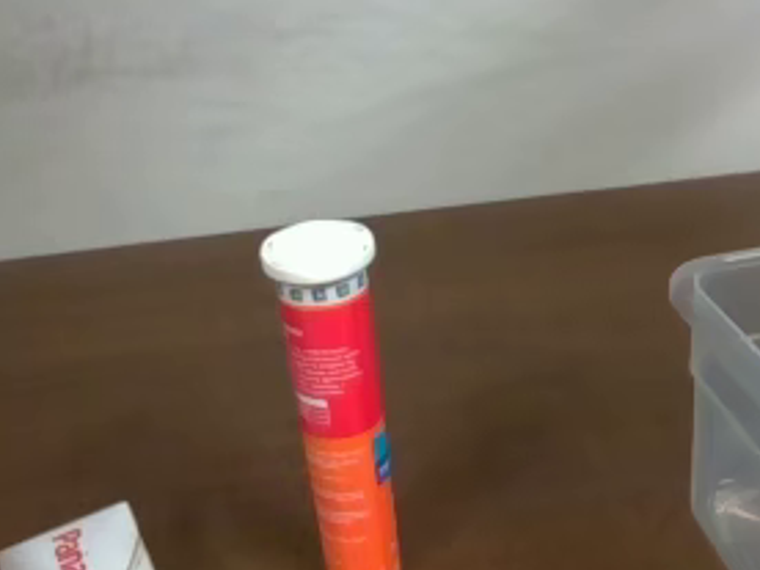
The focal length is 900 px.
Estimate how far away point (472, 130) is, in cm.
61.3
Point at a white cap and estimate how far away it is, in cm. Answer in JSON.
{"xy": [318, 251], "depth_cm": 26.7}
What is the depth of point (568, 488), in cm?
36.7
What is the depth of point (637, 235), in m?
0.562
